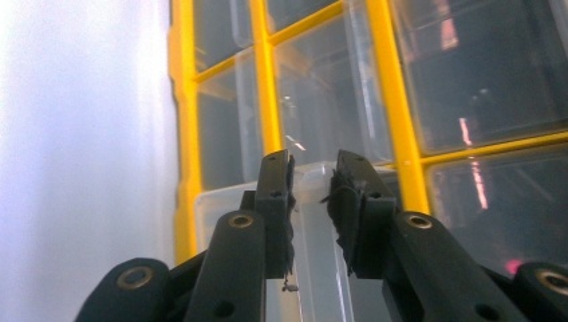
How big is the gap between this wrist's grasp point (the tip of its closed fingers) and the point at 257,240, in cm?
5.1

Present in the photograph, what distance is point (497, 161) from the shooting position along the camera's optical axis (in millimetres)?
151

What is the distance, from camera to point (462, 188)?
15.8 centimetres

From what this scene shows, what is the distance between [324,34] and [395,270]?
18.9 centimetres

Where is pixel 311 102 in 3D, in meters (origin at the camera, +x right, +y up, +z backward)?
(0.021, 0.044, -0.221)

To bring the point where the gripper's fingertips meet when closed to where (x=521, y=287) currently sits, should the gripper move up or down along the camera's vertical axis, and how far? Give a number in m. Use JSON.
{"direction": "down", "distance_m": 0.019}

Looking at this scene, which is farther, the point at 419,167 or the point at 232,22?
the point at 232,22

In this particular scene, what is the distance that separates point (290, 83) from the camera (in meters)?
0.23

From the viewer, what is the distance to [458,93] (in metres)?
0.16

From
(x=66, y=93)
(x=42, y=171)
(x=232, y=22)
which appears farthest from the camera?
(x=232, y=22)

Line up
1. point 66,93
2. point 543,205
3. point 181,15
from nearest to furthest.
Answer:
1. point 543,205
2. point 66,93
3. point 181,15

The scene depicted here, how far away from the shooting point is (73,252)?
20.1cm

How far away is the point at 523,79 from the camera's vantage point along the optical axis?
0.488ft

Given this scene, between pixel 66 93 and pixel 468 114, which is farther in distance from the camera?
pixel 66 93

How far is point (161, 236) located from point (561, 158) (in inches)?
10.91

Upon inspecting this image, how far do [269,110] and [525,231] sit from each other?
17.3cm

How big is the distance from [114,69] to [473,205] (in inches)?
11.31

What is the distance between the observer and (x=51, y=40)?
0.710 feet

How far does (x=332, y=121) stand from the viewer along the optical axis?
0.21 meters

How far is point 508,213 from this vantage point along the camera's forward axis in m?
0.15

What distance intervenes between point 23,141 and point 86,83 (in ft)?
0.21

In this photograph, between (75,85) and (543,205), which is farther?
(75,85)

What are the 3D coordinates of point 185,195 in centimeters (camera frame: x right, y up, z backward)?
(-8.9, -3.2, -26.5)

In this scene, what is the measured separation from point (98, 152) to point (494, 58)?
275 mm

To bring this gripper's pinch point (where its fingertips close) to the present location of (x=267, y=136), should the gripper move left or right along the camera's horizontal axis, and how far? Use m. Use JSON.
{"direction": "left", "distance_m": 0.021}

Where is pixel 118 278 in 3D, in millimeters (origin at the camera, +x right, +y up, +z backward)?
(-32, -23, -56)

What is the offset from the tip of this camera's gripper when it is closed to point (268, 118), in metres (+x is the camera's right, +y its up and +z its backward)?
(-0.020, 0.039, -0.116)
